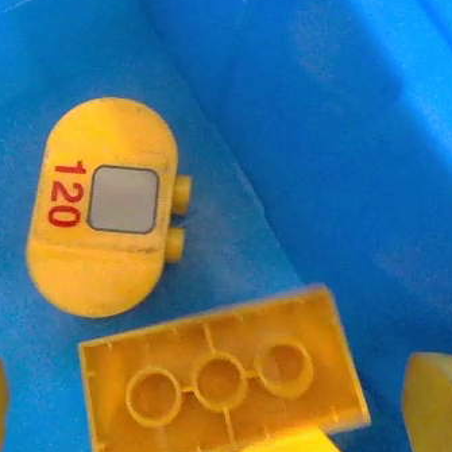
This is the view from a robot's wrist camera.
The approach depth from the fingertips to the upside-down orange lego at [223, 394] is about 2 cm.
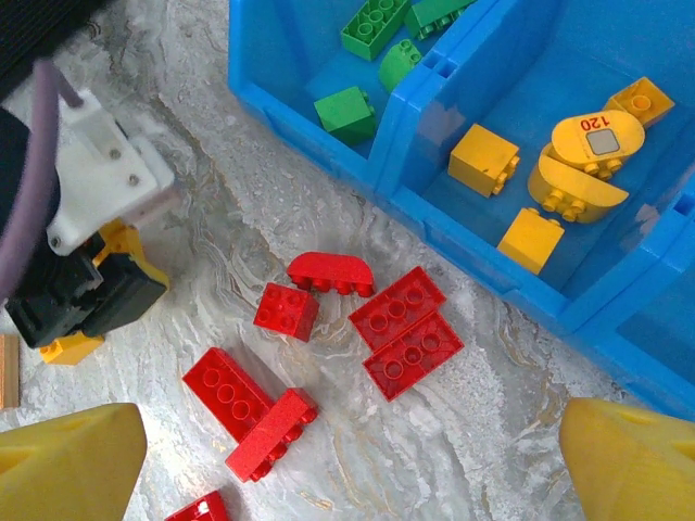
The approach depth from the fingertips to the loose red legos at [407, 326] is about 18 cm.
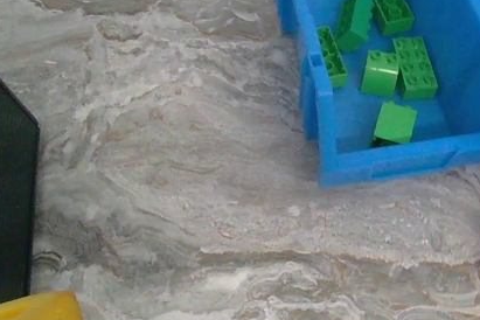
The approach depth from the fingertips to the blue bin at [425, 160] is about 26 cm.
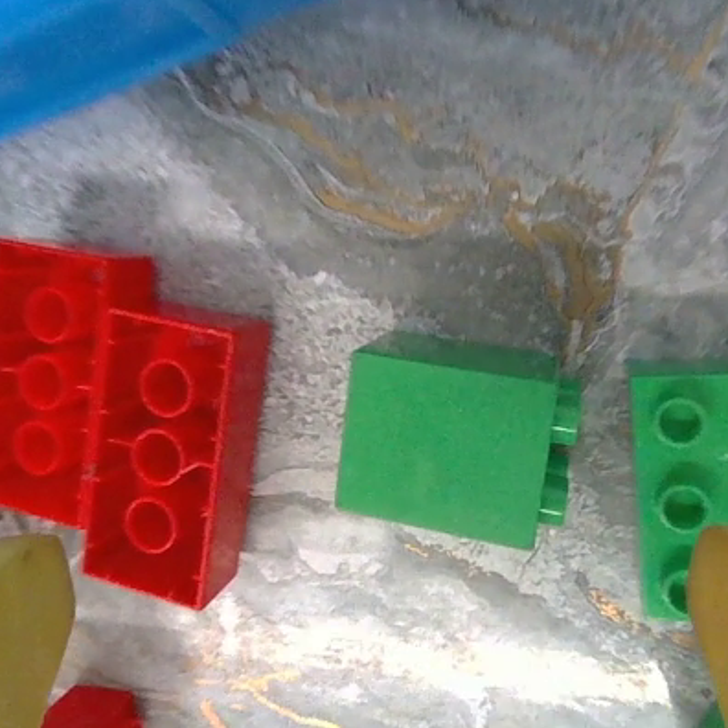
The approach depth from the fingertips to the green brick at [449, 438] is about 4 cm.
